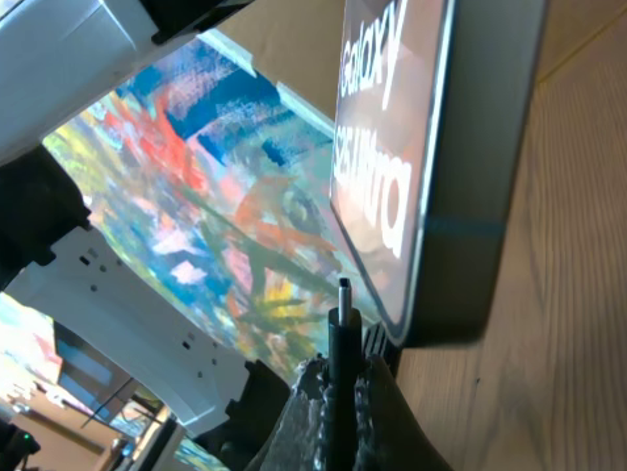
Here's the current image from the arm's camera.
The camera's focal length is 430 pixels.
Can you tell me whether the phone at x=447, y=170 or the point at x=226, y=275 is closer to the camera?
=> the phone at x=447, y=170
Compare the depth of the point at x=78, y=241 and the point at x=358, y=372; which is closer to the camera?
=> the point at x=358, y=372
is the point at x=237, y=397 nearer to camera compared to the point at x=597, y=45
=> yes
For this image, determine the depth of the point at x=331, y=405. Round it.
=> 0.07 m
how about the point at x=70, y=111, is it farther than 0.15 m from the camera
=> yes
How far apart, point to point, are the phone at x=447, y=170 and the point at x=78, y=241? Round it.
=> 0.35 m
